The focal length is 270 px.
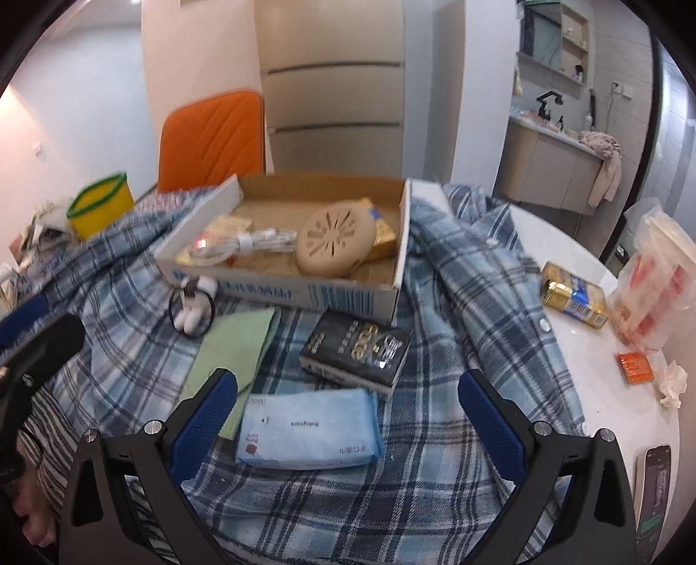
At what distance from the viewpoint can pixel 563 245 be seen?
294mm

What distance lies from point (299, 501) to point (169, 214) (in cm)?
42.8

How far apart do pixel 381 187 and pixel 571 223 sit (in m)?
2.004

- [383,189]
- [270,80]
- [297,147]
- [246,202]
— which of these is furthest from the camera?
[297,147]

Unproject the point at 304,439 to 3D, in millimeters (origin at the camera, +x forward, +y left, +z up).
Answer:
(123, 23, -76)

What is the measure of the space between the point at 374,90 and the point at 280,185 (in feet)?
2.370

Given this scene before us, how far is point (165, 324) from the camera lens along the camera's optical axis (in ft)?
0.684

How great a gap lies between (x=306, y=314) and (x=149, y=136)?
11.509ft

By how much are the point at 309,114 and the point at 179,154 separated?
1.716 feet

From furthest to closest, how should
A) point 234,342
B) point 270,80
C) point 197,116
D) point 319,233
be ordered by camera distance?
point 270,80 > point 197,116 > point 319,233 > point 234,342

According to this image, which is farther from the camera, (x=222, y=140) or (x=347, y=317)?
(x=222, y=140)

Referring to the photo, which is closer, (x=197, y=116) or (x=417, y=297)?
(x=417, y=297)

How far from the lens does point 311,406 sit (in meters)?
0.137

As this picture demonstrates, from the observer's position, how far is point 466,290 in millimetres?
192

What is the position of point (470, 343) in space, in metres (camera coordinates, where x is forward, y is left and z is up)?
(0.177, -0.089, -0.037)

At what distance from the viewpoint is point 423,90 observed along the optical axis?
3.647 ft

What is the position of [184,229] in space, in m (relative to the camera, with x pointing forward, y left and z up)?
(0.257, 0.185, 0.073)

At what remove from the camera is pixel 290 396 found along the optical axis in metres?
0.143

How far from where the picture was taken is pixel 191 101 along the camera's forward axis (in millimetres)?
1056

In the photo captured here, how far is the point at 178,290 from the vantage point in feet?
0.781

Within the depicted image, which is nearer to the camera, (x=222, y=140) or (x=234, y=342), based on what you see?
(x=234, y=342)

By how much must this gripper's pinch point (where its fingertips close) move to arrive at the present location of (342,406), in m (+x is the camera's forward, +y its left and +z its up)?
(0.008, 0.004, -0.025)

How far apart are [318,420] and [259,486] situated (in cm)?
5.8

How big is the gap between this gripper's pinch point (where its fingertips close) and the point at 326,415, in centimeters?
3.2

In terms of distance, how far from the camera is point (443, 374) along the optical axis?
0.165m

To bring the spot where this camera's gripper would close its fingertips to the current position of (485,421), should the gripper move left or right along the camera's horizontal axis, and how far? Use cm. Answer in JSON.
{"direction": "right", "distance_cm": 4.8}

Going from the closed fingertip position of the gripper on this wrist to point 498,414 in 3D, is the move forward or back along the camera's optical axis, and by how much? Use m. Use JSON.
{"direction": "back", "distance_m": 0.057}
